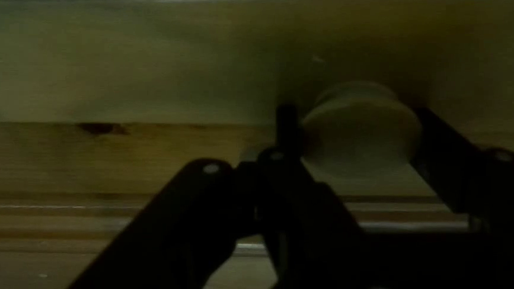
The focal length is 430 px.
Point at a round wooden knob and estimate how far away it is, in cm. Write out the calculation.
Position in the image: (360, 147)
Edge pixels: (300, 130), (421, 130)
Size in pixels = 421 - 300 = 121 px
Actual size ~ 3.9 cm
Depth = focal length * actual size / size in pixels = 430 * 3.9 / 121 = 13.9 cm
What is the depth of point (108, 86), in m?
0.156
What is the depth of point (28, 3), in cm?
13.4
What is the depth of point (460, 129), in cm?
16.0
